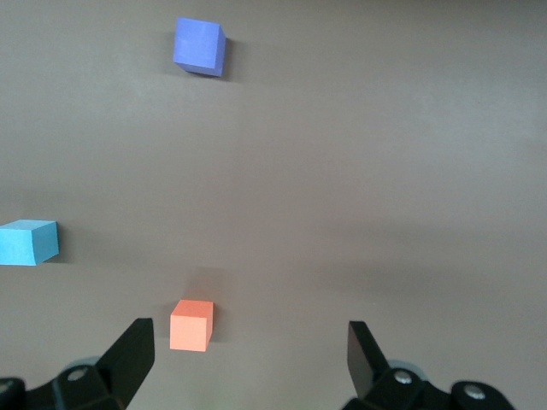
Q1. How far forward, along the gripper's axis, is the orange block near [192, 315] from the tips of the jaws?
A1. Close to 37.4 cm.

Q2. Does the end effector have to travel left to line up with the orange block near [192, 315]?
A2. yes

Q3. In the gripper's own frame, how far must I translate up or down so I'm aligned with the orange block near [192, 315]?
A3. It's 16.8 cm down in the gripper's frame.

